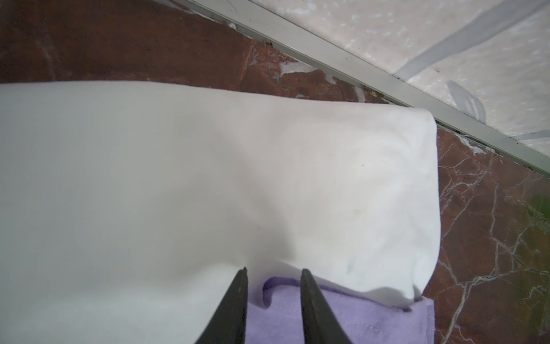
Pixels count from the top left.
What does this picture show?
It shows a gripper's dark fingers over a white cloth and a purple cloth lying on a brown marbled surface.
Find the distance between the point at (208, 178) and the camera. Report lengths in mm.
100 mm
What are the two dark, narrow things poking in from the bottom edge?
They are the fingers of the gripper.
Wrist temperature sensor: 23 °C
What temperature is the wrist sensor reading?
23 °C
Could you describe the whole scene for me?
A smooth white cloth is spread over a reddish-brown, marble-patterned surface, with a purple cloth peeking out from beneath it. Two dark gripper fingers reach in from the bottom edge. A pale strip runs diagonally across the top right, with a whitish, grey-marked surface beyond it.
